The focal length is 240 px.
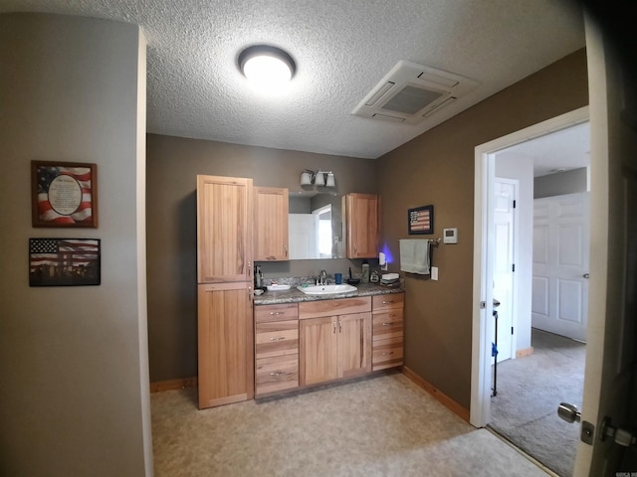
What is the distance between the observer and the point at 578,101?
1357mm

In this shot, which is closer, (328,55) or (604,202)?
(604,202)

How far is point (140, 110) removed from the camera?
128 cm

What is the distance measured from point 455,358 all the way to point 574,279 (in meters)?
2.90

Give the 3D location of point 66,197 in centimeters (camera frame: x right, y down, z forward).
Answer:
(-123, -20, 116)

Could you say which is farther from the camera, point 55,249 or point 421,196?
point 421,196

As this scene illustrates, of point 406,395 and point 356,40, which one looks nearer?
point 356,40

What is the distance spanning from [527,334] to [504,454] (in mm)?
2052

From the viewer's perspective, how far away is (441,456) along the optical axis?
5.39ft

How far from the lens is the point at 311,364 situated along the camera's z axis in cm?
233

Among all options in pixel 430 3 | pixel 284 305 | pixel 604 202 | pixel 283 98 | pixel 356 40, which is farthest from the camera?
pixel 284 305

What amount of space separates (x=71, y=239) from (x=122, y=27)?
1122 mm

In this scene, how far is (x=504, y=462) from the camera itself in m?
1.59

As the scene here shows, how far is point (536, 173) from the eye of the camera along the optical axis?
12.7 feet

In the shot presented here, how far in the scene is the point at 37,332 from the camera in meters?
1.14

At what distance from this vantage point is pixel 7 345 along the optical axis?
1109mm

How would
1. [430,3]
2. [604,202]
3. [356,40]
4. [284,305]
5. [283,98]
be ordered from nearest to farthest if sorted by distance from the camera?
[604,202] → [430,3] → [356,40] → [283,98] → [284,305]

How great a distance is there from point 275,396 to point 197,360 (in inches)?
32.8

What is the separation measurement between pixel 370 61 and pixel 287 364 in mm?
2512

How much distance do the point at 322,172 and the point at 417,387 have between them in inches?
103

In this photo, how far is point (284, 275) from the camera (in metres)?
2.88

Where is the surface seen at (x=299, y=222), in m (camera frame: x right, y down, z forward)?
(-0.24, -0.20, 2.90)

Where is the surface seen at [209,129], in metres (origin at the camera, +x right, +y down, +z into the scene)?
(-1.08, -1.08, 2.35)
